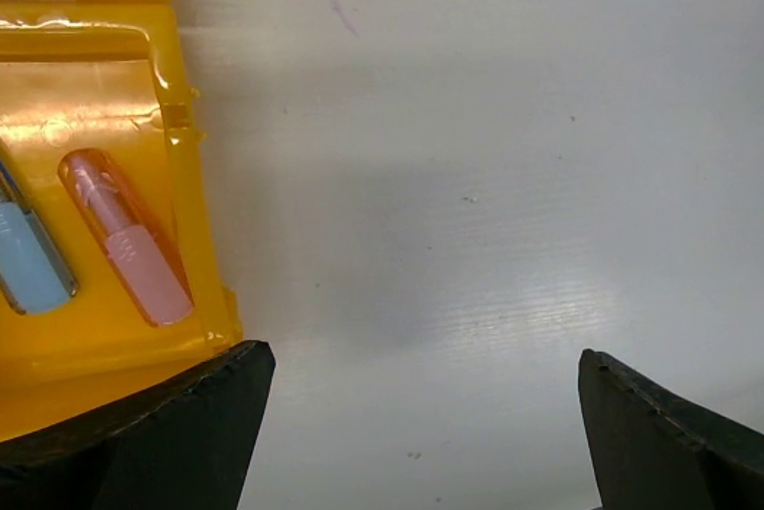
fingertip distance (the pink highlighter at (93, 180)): 19 centimetres
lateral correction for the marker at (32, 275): left 17 centimetres
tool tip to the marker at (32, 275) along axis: 8 centimetres
